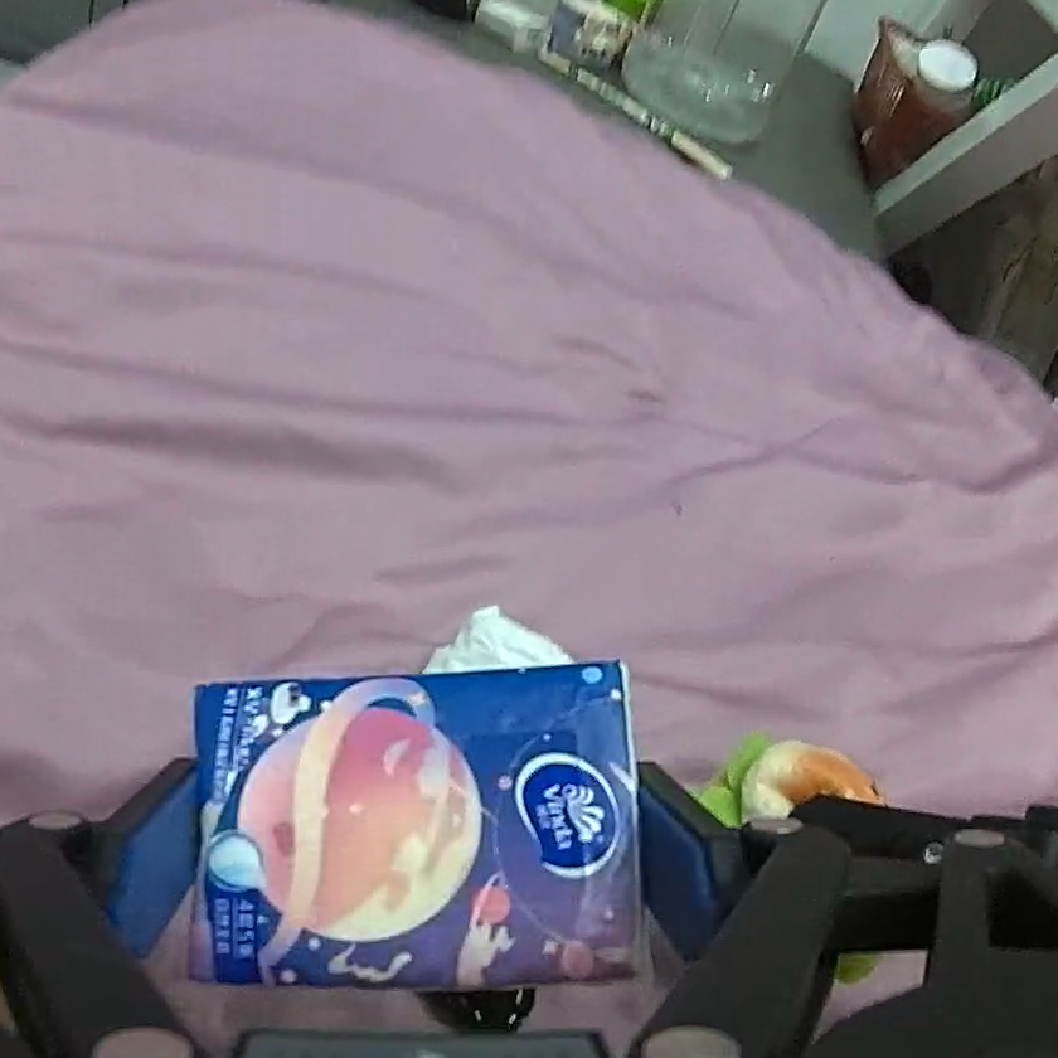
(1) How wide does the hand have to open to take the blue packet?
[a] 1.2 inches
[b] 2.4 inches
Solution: [b] 2.4 inches
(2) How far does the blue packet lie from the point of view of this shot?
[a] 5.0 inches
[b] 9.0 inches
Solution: [a] 5.0 inches
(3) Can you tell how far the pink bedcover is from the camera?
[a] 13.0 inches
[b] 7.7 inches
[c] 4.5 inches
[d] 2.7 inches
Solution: [a] 13.0 inches
